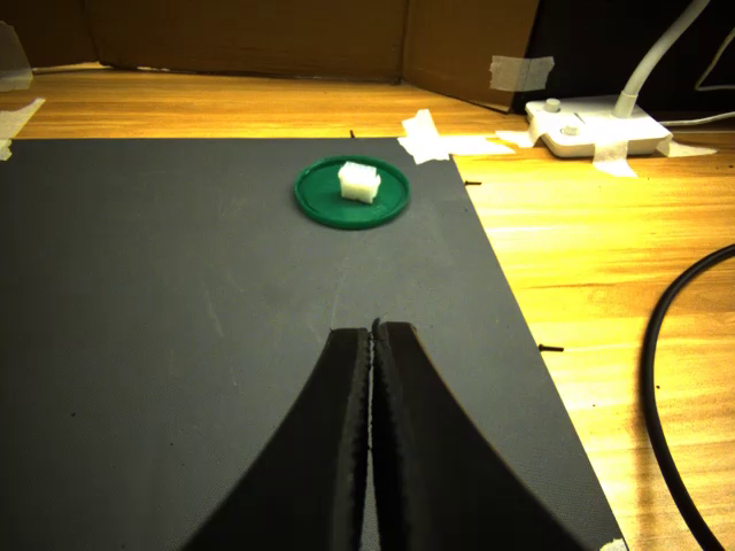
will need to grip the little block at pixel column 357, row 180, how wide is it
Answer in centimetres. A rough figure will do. Looks like 3 centimetres.
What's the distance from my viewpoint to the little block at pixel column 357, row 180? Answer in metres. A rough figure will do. Looks like 0.54 metres.
